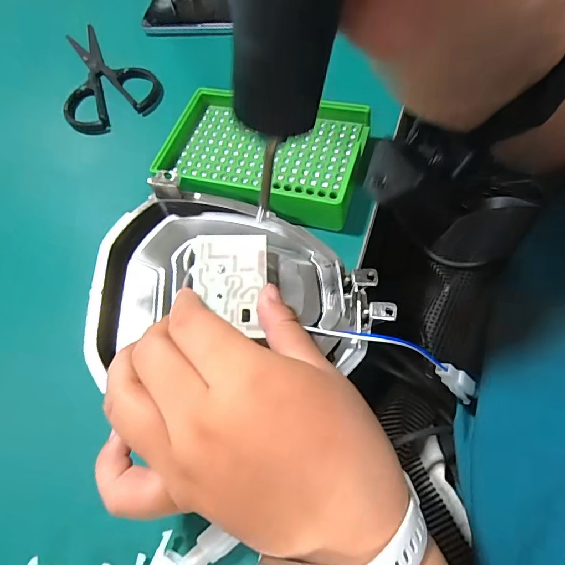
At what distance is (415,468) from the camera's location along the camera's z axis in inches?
11.72

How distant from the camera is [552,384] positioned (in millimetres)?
210

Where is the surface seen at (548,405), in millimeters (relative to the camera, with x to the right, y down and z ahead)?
(138, 64, 209)

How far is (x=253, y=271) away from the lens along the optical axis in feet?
0.71

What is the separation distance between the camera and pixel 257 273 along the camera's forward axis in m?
0.21

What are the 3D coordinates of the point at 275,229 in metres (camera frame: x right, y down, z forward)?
(-0.005, -0.033, 0.247)

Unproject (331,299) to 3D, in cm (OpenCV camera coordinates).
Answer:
(2.8, 1.0, 22.6)

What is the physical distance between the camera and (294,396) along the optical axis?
14.9 cm

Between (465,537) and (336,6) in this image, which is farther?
(465,537)

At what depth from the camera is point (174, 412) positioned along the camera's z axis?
0.506 feet

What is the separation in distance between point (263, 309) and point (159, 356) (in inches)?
2.14

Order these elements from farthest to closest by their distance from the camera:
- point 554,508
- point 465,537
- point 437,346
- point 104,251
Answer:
point 437,346 > point 465,537 > point 104,251 > point 554,508

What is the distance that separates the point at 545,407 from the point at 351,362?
0.10 metres

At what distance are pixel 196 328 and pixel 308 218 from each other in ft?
0.42

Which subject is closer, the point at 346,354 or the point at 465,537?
the point at 346,354

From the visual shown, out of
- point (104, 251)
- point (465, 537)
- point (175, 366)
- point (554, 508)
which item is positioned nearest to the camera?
point (175, 366)

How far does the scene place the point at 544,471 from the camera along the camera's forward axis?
19.7 cm

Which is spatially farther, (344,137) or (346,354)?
(344,137)

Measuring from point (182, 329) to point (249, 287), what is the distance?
0.05 metres

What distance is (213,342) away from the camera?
0.529ft

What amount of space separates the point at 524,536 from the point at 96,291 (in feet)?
0.81

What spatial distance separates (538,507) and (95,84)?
1.478 feet

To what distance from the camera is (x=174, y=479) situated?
15.3 centimetres
